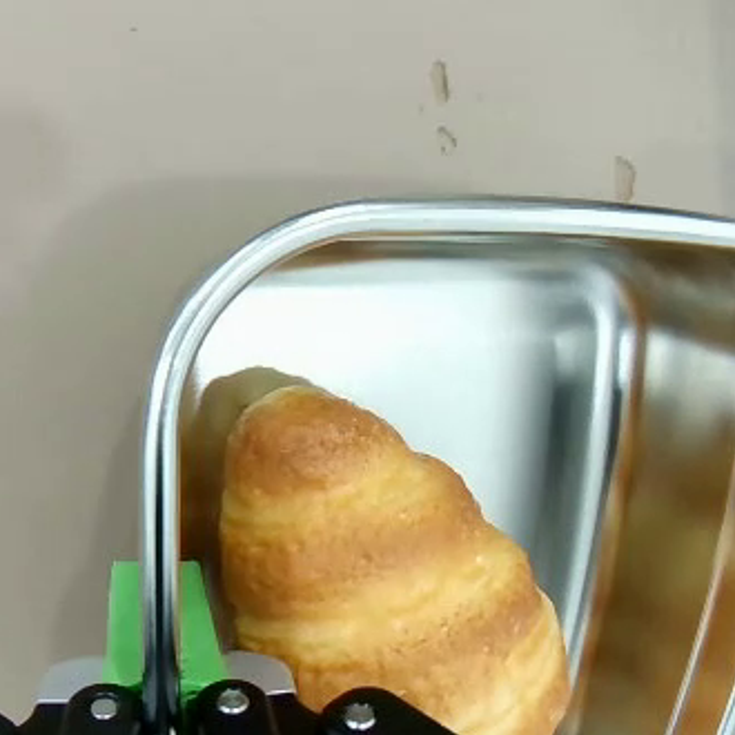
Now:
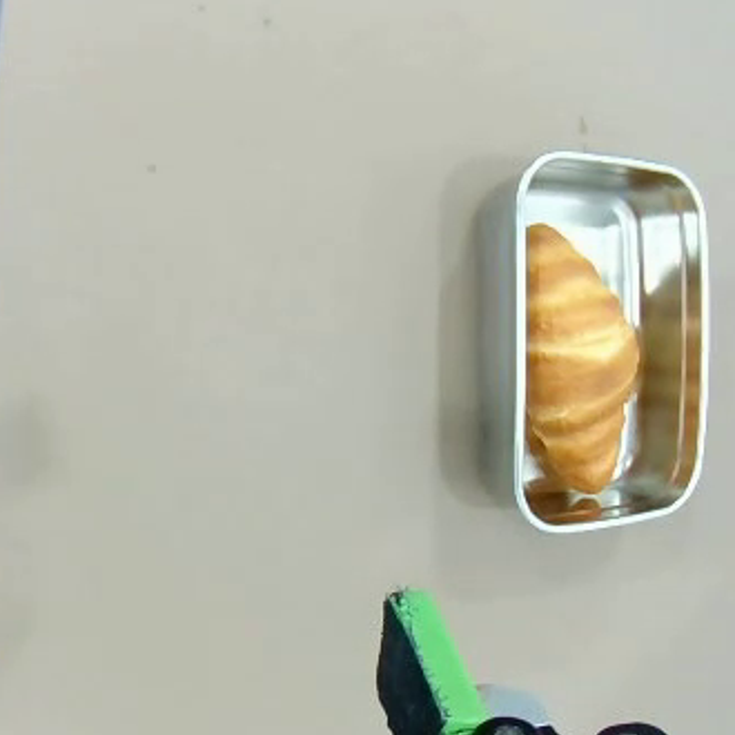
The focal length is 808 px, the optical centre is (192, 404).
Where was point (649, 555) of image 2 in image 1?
out of view
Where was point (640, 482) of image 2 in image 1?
out of view
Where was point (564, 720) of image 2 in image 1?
out of view
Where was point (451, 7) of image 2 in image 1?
out of view
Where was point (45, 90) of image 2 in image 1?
out of view
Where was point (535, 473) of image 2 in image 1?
out of view
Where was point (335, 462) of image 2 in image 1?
out of view
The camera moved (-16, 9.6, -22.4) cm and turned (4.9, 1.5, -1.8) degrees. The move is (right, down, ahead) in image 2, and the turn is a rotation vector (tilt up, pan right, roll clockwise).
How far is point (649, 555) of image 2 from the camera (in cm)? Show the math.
Match in image 1: out of view, so can't triangulate
Depth ≈ 44.9 cm
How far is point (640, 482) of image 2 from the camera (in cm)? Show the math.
Match in image 1: out of view, so can't triangulate
Depth ≈ 41.6 cm
